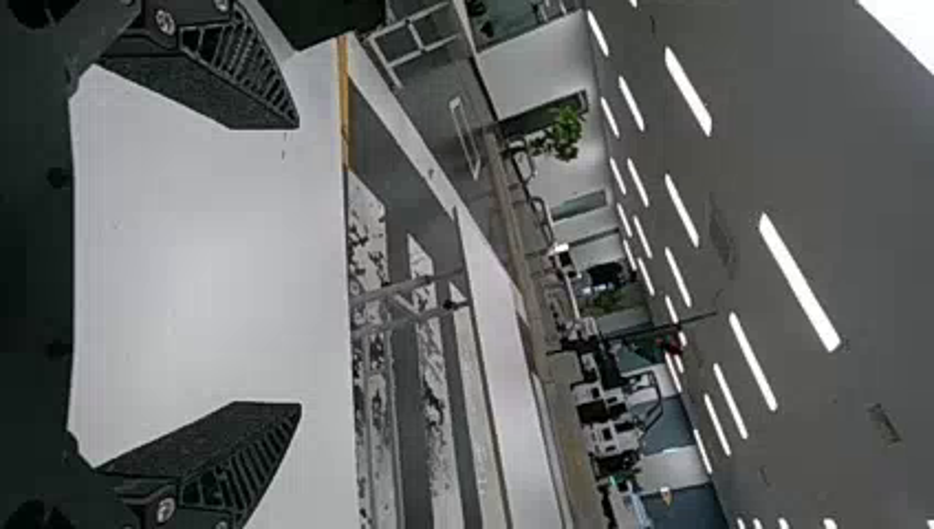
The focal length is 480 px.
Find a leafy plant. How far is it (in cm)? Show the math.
Pixel: (556, 144)
Opposite edges: (553, 154), (563, 107)
Apparent size = sqrt((563 - 553)**2 + (154 - 107)**2) = 48 px
Actual size ~ 89.8 cm
Distance from the camera = focal length * actual size / apparent size = 480 * 89.8 / 48 = 898.0 cm
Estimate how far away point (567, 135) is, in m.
9.126
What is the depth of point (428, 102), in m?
5.073
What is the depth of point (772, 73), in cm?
355.1
